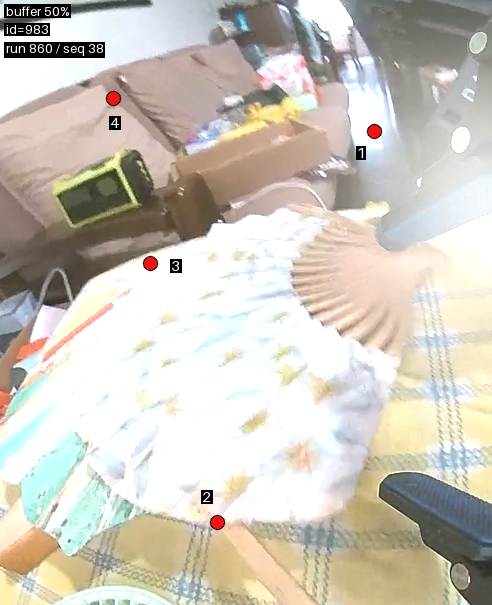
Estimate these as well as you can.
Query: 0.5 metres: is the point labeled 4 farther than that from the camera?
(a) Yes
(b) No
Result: (a) Yes
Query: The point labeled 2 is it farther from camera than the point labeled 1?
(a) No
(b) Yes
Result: (a) No
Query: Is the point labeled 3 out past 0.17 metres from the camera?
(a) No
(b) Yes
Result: (b) Yes
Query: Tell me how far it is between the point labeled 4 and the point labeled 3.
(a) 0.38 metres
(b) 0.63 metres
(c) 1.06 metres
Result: (c) 1.06 metres
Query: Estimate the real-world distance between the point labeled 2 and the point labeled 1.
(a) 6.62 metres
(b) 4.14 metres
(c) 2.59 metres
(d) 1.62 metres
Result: (c) 2.59 metres
